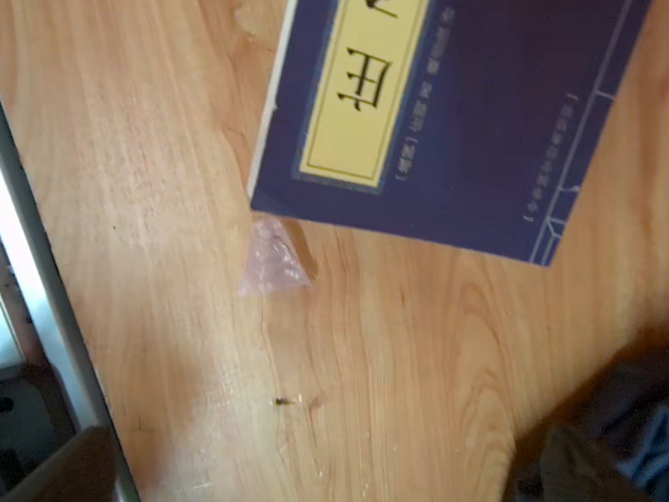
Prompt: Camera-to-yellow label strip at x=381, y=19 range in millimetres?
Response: Approximately 137 mm.

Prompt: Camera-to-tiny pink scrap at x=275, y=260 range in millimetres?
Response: Approximately 186 mm.

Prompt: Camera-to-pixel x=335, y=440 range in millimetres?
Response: Approximately 219 mm.

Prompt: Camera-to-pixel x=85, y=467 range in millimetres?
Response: Approximately 96 mm.

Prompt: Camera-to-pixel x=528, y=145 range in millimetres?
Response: Approximately 173 mm.

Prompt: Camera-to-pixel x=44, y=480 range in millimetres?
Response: Approximately 82 mm.

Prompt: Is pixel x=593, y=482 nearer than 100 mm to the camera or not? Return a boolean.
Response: True

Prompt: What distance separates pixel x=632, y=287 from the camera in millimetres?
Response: Approximately 213 mm.

